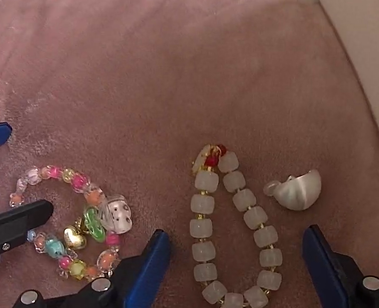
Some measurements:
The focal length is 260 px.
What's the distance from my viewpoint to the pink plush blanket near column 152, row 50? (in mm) 172 mm.
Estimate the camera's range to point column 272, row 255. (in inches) 4.1 in.
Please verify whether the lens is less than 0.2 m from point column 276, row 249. Yep.
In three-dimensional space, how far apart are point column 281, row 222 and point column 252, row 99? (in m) 0.071 m.
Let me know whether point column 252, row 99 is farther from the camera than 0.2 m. Nope.
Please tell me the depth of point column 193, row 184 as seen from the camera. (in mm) 127 mm.
